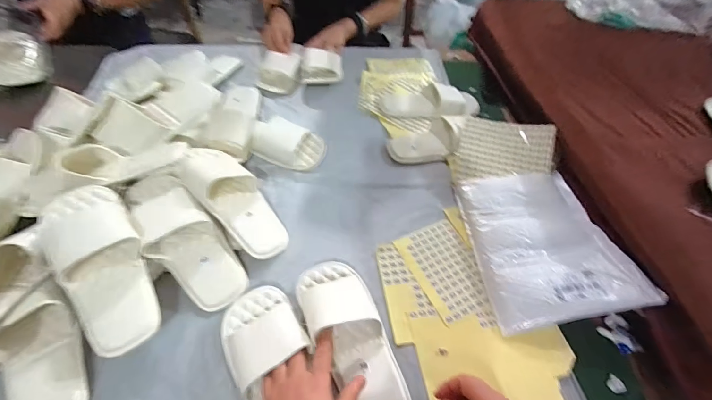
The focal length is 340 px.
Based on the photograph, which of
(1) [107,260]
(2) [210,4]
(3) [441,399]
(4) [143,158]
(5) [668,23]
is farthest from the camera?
(2) [210,4]

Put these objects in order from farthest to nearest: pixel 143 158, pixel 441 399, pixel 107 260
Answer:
pixel 143 158 > pixel 107 260 > pixel 441 399

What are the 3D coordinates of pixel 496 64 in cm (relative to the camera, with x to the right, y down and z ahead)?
(35.4, -34.1, 84.3)

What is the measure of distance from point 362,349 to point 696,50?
0.995 metres

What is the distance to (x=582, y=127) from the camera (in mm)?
631

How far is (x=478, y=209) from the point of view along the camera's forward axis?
1.950 feet

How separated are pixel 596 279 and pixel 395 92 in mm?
561

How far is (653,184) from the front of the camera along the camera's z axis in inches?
21.41

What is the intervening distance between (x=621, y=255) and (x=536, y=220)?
0.123 metres

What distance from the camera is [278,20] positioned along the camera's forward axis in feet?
2.830

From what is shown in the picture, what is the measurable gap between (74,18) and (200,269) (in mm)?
952

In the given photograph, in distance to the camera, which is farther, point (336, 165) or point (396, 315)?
point (336, 165)

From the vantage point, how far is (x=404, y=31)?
1.438 meters

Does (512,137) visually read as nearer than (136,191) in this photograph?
No

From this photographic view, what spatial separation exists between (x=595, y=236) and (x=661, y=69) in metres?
0.482

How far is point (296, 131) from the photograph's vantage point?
677 mm

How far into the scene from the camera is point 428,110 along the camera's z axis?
77.8 centimetres

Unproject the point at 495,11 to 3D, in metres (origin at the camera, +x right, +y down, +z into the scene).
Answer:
(0.400, -0.540, 0.960)

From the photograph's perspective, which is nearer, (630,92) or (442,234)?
(442,234)

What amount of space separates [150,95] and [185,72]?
96 millimetres

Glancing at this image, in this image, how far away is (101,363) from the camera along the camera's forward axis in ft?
1.417

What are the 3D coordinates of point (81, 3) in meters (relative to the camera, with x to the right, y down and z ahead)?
(-0.777, -0.558, 0.951)

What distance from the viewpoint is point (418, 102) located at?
2.572ft
